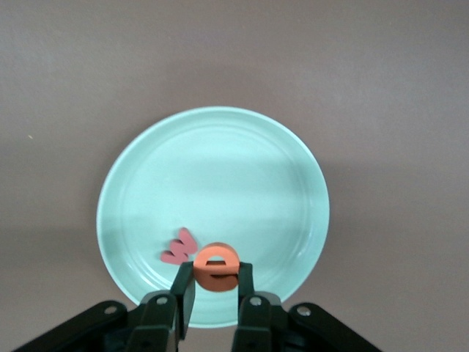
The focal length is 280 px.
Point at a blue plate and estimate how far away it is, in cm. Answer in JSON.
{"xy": [222, 172], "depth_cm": 25.4}
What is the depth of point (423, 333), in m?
0.34
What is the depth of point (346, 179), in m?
0.28
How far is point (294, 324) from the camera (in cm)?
10.6
